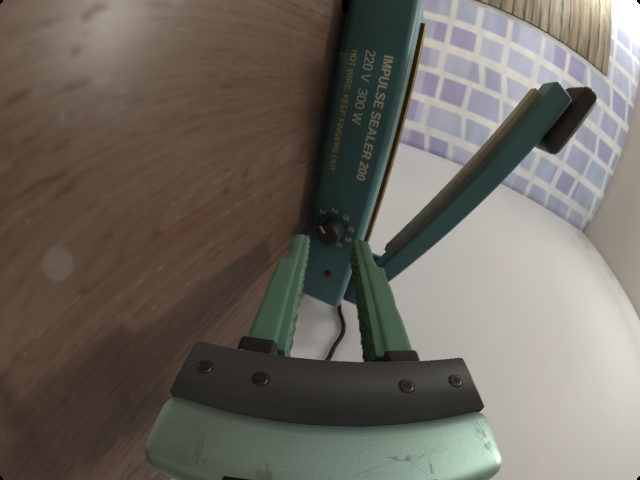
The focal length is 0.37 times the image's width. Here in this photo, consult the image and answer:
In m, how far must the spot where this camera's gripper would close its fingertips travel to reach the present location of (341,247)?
0.06

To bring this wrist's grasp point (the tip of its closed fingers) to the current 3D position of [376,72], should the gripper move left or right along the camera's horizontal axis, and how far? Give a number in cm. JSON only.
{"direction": "right", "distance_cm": 3.2}

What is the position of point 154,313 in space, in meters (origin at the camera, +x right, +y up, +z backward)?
(-0.076, -0.034, -0.088)

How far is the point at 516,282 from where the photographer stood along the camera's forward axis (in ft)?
1.47

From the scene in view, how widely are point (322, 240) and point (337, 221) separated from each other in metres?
0.02

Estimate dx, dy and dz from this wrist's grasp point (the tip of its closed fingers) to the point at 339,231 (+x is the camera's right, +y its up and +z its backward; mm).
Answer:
(10, 13, -37)

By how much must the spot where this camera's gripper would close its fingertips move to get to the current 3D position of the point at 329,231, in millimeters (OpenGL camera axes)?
(1, 13, -35)

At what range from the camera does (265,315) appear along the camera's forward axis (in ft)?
0.28

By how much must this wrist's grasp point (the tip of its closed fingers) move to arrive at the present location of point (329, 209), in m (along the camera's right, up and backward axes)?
(0.001, 0.033, -0.042)

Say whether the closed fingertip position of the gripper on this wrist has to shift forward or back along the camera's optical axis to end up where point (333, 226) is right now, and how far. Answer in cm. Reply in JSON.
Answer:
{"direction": "forward", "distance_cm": 3.4}

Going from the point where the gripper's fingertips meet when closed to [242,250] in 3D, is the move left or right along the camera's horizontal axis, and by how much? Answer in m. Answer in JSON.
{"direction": "left", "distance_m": 0.056}

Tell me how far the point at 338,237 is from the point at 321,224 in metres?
0.02

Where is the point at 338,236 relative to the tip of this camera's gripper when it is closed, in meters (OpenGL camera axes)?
(0.009, 0.009, -0.036)

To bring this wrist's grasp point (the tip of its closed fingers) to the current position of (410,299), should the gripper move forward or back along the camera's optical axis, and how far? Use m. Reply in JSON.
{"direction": "forward", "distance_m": 0.208}

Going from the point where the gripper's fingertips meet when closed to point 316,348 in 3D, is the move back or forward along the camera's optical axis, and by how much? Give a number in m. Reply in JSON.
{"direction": "forward", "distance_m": 0.119}

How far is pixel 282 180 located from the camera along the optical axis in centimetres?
16.1

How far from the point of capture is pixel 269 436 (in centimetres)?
3.6

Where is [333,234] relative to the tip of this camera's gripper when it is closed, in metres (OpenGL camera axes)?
(0.004, 0.011, -0.035)

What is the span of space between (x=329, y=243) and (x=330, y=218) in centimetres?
2.2

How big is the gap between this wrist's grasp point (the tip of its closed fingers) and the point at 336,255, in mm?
65
